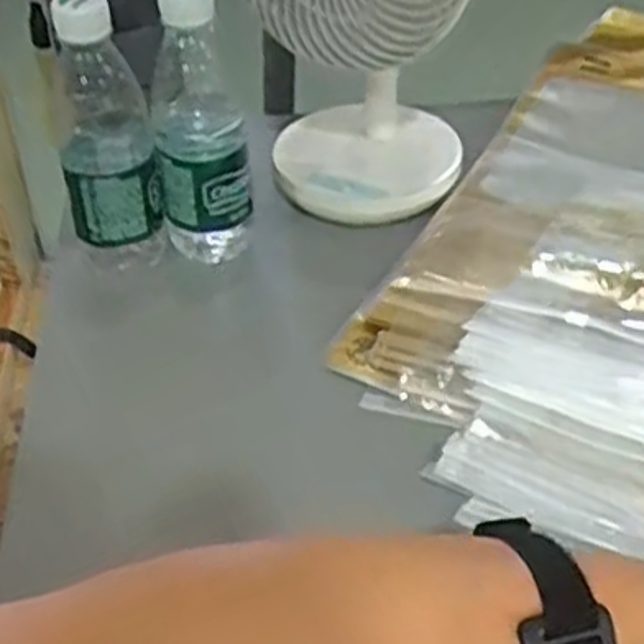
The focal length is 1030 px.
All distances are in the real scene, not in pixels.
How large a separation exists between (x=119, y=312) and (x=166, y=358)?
0.045m

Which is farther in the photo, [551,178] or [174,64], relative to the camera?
[551,178]

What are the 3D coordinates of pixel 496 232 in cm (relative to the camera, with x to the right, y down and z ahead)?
(11.4, -5.7, 67.8)

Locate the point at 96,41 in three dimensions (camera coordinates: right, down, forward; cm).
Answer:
(-13.0, -16.0, 60.9)

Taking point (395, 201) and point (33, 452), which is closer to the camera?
point (33, 452)

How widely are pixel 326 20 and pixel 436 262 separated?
0.535 ft

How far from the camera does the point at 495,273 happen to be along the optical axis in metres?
0.644

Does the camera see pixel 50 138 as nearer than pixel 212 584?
No

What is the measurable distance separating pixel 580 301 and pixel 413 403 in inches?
4.98

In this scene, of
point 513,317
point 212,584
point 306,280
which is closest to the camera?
point 212,584

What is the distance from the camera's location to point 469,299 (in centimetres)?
62.1

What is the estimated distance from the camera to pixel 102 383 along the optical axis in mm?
666

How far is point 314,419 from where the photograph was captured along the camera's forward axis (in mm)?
604

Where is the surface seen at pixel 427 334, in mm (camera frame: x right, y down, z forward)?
(63, 8, 614)

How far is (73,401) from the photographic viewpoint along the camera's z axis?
0.663 meters

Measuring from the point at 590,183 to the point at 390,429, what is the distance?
0.257 meters

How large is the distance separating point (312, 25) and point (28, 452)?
0.322 metres

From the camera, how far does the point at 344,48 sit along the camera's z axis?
26.14 inches

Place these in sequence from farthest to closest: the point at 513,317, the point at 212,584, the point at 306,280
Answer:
1. the point at 306,280
2. the point at 513,317
3. the point at 212,584

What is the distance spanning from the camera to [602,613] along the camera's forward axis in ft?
1.125

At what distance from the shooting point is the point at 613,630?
0.346 metres

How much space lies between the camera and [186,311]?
2.214 feet

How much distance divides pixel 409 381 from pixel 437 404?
0.022 m
